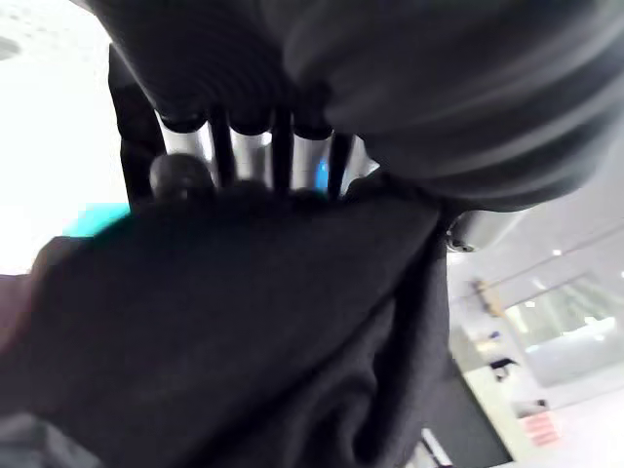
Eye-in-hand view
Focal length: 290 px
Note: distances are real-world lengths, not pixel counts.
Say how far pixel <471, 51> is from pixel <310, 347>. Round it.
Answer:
Around 0.06 meters, point to point.
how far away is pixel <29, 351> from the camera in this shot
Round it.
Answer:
0.08 meters or so.
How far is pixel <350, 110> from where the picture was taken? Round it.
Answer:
About 0.05 meters from the camera.
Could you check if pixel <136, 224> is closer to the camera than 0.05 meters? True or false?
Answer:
False
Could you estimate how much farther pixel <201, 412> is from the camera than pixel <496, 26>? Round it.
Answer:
Pixel <201, 412> is 0.02 meters farther back.
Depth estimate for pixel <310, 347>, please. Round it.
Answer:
Around 0.06 meters.
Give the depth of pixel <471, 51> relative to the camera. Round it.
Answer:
It's 0.04 meters away.
